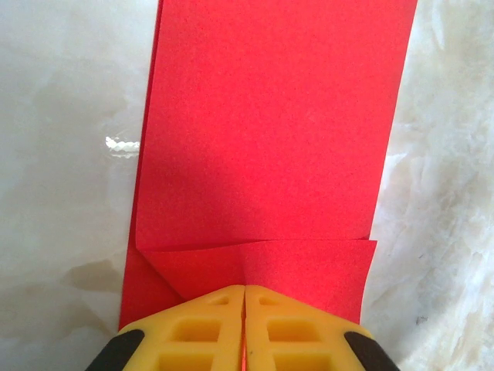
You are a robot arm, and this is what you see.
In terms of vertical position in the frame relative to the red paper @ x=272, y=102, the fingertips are further down.
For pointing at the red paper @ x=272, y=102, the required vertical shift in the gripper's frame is up.
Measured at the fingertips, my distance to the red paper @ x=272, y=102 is 60mm.
